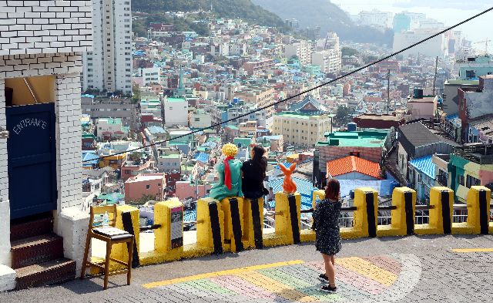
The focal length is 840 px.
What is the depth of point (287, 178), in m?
8.68
